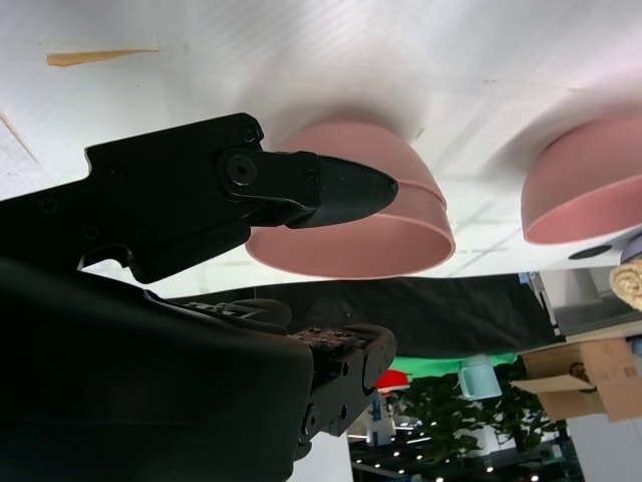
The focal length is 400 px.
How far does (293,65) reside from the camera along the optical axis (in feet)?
0.637

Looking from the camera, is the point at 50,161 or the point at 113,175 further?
the point at 50,161

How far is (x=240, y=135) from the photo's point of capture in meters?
0.097

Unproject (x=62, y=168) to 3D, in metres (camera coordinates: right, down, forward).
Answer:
(-0.159, -0.046, 0.238)

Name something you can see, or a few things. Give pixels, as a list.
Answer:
- single bowl [586, 196]

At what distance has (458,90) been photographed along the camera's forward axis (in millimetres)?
230

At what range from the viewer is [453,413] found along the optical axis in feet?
10.092

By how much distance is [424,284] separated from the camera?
866 millimetres

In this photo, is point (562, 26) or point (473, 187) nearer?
point (562, 26)

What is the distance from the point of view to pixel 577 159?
264 millimetres

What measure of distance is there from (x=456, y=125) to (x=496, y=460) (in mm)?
5434

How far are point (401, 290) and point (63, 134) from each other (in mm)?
728

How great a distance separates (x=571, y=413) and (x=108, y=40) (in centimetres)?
202.0

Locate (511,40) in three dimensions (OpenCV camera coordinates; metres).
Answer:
(0.096, -0.104, 0.200)

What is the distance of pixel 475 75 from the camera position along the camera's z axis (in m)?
0.220

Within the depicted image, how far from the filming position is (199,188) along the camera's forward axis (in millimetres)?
87

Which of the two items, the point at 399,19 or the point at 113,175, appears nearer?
the point at 113,175

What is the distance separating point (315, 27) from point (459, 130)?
0.441 feet
